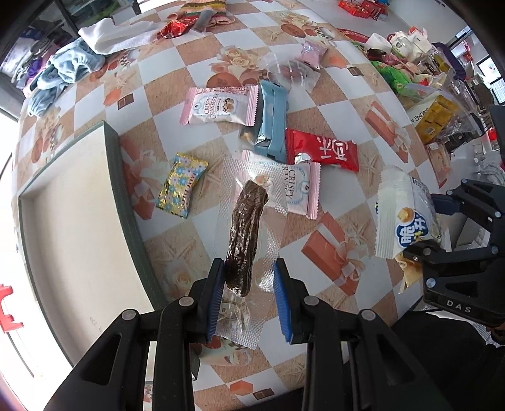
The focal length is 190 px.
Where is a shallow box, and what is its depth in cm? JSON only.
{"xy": [120, 177], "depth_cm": 16.5}
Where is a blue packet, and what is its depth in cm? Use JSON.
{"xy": [271, 120], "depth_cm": 17.9}
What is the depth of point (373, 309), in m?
0.19
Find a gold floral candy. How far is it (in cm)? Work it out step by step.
Pixel: (181, 185)
Edge pixels: (170, 213), (193, 156)
Apparent span = sqrt((193 - 170)^2 + (213 - 156)^2) = 61 px
Real span: about 6.0 cm
Distance from the camera = focal length * real span / apparent span = 190 * 6.0 / 61 = 18.7 cm
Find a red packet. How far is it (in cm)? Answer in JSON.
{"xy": [322, 150], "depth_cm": 18.5}
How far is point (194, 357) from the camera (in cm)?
16.2
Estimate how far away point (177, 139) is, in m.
0.19
